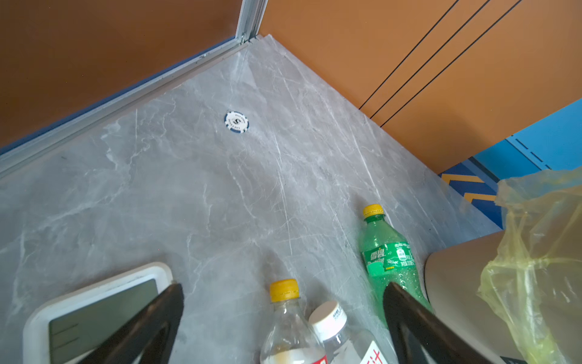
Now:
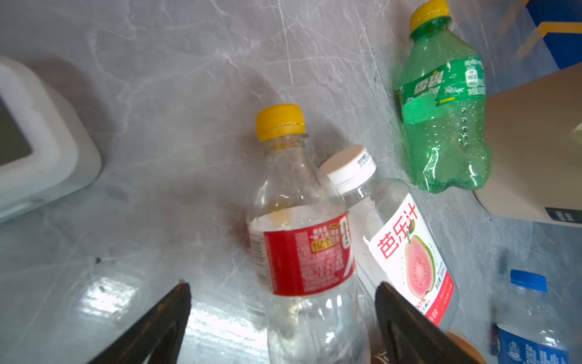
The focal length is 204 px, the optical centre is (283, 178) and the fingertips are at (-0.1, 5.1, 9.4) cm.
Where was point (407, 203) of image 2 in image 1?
[372, 350]
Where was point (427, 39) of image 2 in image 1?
[374, 223]
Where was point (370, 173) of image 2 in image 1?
[343, 323]
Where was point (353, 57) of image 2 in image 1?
[330, 232]
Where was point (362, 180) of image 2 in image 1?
[337, 329]
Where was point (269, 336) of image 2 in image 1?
out of view
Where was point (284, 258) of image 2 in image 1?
out of view
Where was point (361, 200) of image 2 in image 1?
[339, 345]
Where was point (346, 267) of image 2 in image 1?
out of view
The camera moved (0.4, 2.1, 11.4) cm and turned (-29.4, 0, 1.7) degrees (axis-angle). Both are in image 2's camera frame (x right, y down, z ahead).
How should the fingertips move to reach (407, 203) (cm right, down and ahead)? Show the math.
Match in image 1: (372, 350)
Lens distortion: small
With the camera's turn undone = (372, 350) rotated by (29.4, 0, -1.7) degrees = (355, 215)
Parallax in x = 355 − 407 = -52 px
Pixels from centre = 355 − 283 = 72 px
Depth = (focal length × move right − pixels from centre × move ahead) / parallax = (204 × 0.4 − 72 × 11.4) / (-52) = (81.6 − 820.8) / (-52) = -739.2 / (-52) = 14.2 cm
Right of the camera = (x − centre x) × depth / focal length = (407 − 283) × 14.2 / 204 = 8.6 cm
Down from the camera = (y − centre y) × depth / focal length = (203 − 178) × 14.2 / 204 = 1.7 cm
Offset = (right, down, depth) − fingertips = (8.6, 1.7, 14.2) − (-0.1, 5.1, 9.4) = (8.7, -3.4, 4.8) cm
If I closed now, would that point be between the fingertips? no
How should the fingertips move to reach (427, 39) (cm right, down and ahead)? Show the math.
Match in image 1: (374, 223)
Lens distortion: small, but non-square pixels can throw off triangulation
Depth ≈ 18.4 cm
Right of the camera ≈ 13.0 cm
Down from the camera ≈ -11.8 cm
Offset = (right, down, depth) − fingertips = (13.0, -11.8, 18.4) − (-0.1, 5.1, 9.4) = (13.1, -16.9, 9.0) cm
If I closed now, would that point be between the fingertips? no
